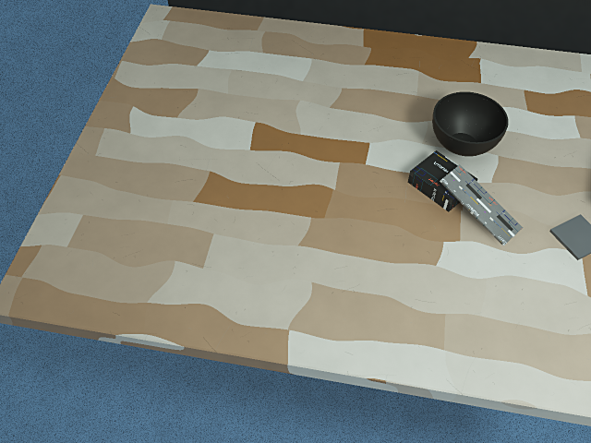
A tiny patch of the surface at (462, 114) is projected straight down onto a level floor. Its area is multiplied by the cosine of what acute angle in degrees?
56

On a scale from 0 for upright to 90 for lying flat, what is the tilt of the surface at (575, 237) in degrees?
90

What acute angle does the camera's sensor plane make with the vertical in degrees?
53

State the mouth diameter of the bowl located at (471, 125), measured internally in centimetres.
11

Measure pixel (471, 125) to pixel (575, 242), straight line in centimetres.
26

